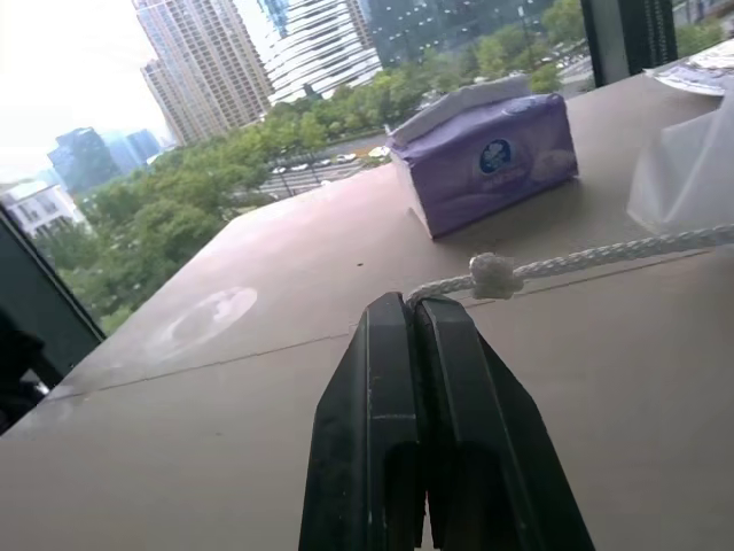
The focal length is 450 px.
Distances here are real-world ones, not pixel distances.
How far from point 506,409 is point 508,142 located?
0.294 meters

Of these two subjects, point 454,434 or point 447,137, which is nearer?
point 454,434

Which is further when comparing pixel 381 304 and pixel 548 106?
pixel 548 106

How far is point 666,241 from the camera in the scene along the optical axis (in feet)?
0.369

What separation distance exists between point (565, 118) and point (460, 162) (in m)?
0.083

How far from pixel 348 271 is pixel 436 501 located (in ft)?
1.070

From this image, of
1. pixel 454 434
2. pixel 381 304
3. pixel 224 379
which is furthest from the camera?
pixel 224 379

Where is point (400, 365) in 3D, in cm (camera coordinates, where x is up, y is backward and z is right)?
(-1.4, -7.0, 0.5)

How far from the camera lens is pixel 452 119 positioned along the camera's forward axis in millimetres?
344

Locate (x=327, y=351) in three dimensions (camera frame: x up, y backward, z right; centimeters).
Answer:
(-4.7, -28.6, -2.5)

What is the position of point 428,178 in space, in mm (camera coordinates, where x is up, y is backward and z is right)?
(72, -329, 45)

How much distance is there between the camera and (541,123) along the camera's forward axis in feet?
1.051

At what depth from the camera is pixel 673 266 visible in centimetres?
21.1

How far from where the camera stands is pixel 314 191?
0.684 m

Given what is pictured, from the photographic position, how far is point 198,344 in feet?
1.289

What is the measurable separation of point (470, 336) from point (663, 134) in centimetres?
23.7

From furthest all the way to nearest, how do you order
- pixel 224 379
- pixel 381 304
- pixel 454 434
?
pixel 224 379, pixel 381 304, pixel 454 434

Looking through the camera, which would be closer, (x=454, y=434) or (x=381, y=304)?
(x=454, y=434)

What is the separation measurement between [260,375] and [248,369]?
0.072 ft

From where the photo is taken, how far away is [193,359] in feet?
1.210

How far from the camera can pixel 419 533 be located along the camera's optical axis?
2.49 inches

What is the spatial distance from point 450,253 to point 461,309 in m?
0.264

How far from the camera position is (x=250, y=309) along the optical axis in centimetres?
40.8
